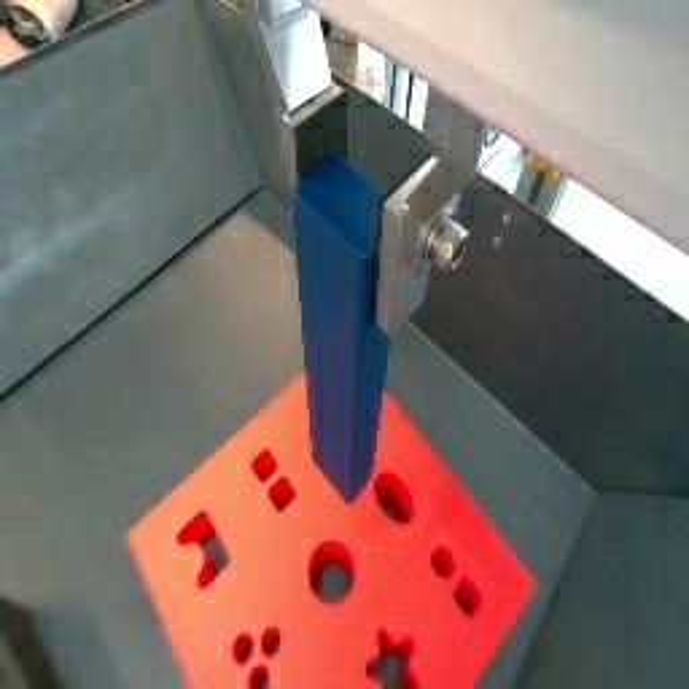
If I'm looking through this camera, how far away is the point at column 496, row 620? about 311 mm
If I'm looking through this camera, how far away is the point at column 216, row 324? about 486 mm
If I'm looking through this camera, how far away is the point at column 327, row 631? about 306 mm
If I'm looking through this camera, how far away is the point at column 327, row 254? about 134 mm
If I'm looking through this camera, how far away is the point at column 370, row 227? about 126 mm
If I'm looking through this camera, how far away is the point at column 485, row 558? about 331 mm
